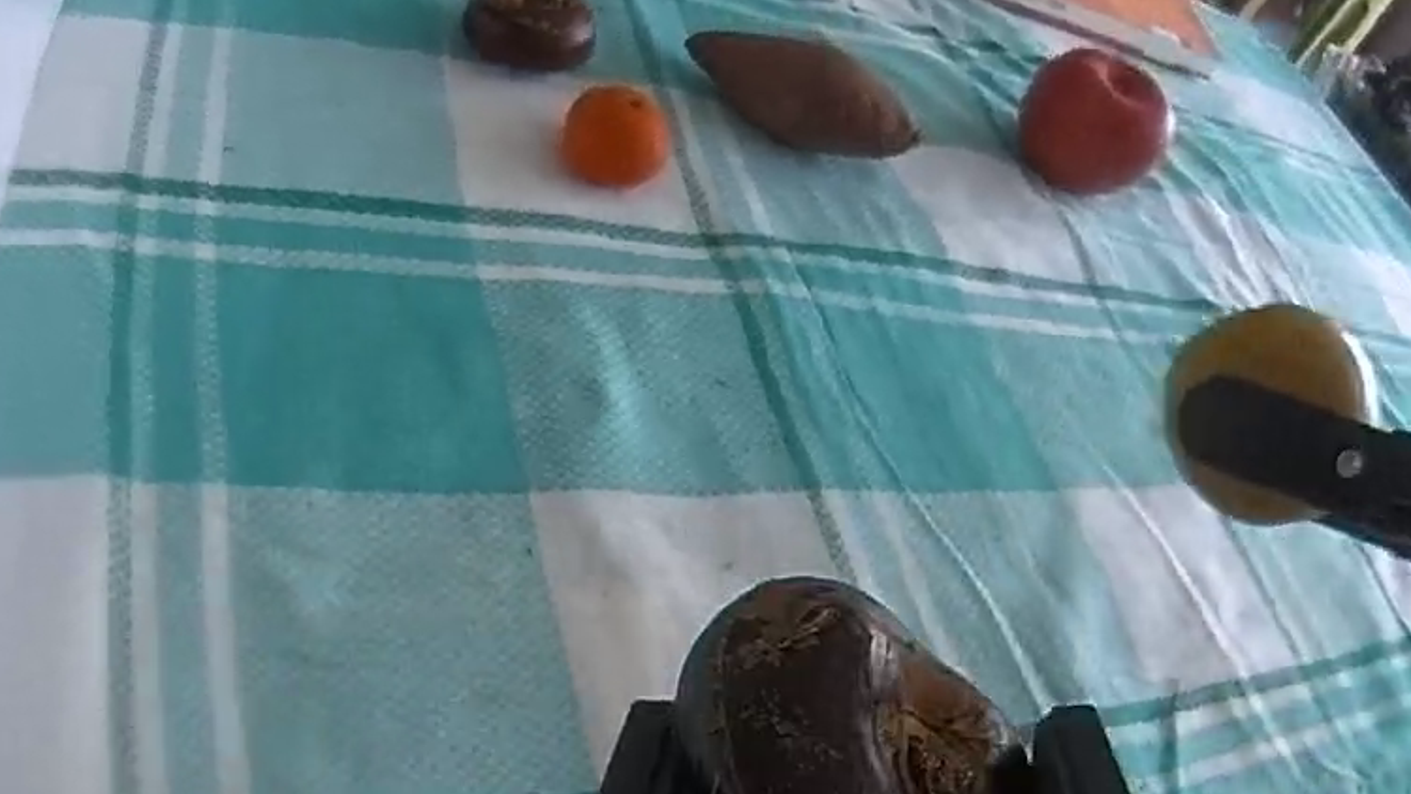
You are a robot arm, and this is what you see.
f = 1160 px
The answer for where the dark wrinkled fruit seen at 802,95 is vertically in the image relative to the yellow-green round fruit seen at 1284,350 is up.
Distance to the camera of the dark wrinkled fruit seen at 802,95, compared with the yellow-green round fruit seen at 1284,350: farther.
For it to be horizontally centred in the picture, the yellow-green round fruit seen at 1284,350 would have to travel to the left.
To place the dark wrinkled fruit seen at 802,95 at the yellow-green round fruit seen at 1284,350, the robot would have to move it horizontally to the right in the image.
